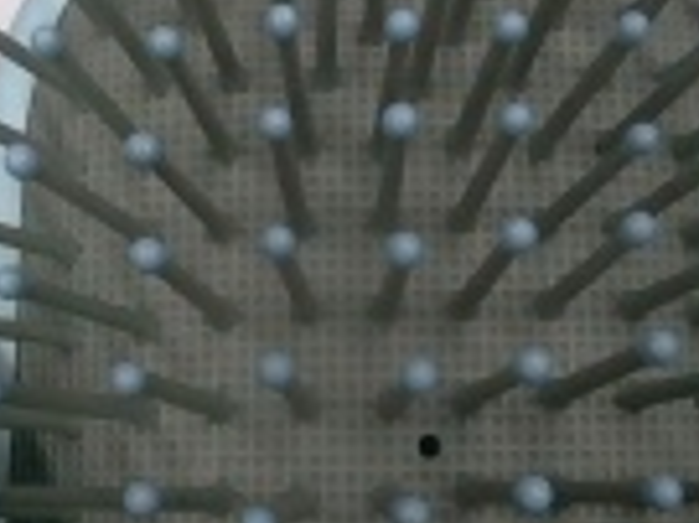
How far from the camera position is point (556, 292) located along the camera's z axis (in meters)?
0.08

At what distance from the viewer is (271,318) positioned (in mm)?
80

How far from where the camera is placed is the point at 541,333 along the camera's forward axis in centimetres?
8.2

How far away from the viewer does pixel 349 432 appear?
0.08m

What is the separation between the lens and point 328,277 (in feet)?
0.27

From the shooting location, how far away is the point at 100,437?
7.8cm
